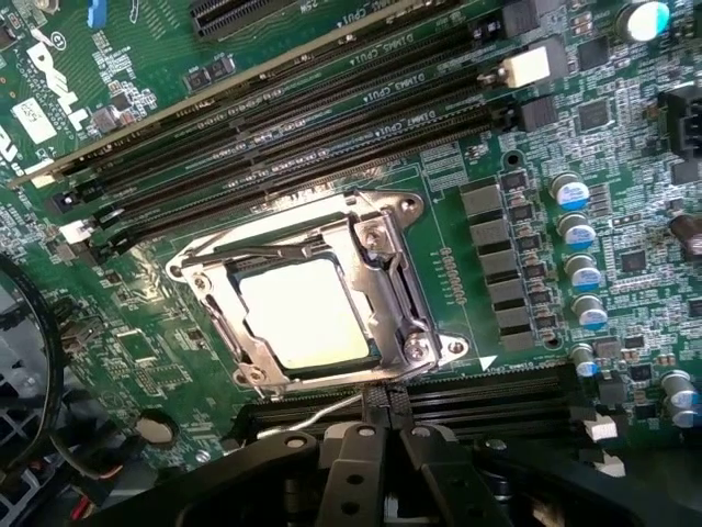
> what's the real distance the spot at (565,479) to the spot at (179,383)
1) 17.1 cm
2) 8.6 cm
1) 17.1 cm
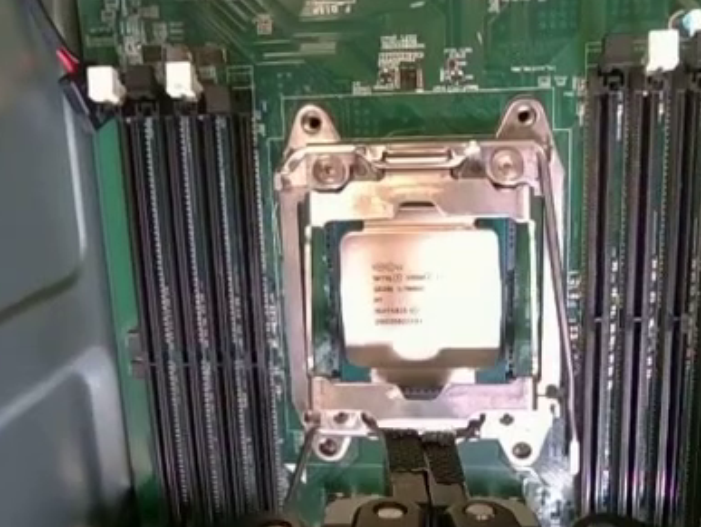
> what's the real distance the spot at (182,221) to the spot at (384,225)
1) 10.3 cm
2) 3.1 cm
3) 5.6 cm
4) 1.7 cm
3) 5.6 cm
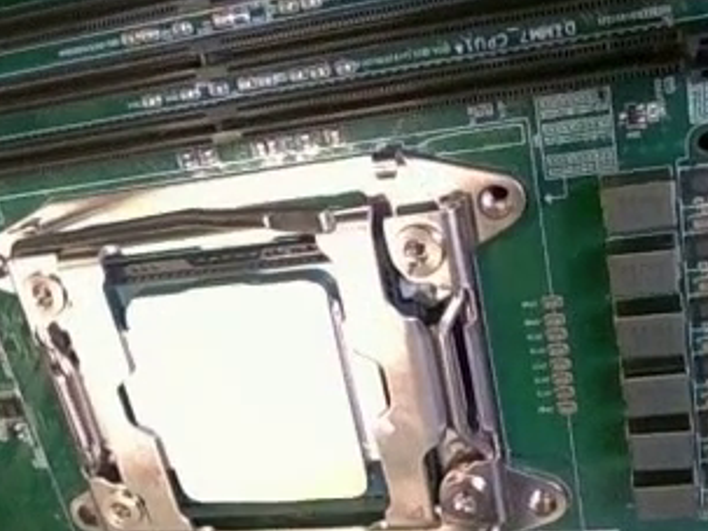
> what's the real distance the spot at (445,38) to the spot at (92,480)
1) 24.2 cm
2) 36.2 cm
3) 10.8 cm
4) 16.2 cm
3) 10.8 cm
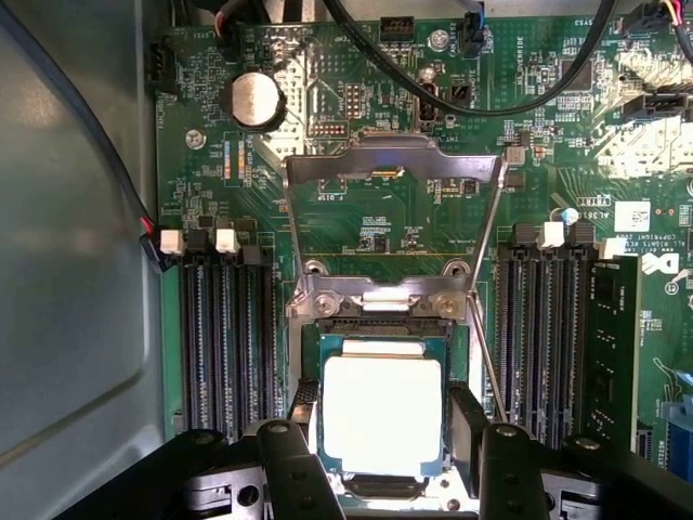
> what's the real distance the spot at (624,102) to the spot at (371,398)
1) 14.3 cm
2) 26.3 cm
1) 14.3 cm
